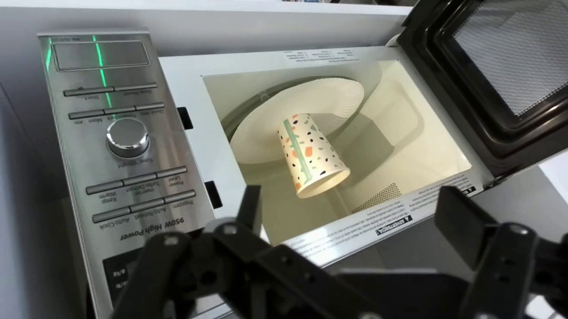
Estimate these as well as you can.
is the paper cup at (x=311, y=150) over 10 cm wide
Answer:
no
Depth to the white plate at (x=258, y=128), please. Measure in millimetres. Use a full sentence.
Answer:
The camera sees the white plate at (x=258, y=128) at a depth of 484 mm.
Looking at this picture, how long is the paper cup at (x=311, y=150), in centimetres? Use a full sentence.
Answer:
The length of the paper cup at (x=311, y=150) is about 12.5 cm.
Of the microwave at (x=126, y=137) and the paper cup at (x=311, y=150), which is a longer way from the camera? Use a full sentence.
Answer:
When the microwave at (x=126, y=137) and the paper cup at (x=311, y=150) are compared by camera distance, the farther is the paper cup.
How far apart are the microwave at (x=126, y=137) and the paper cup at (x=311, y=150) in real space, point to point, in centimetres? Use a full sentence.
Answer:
Taking depth into account, the microwave at (x=126, y=137) and the paper cup at (x=311, y=150) are 27.9 cm apart.
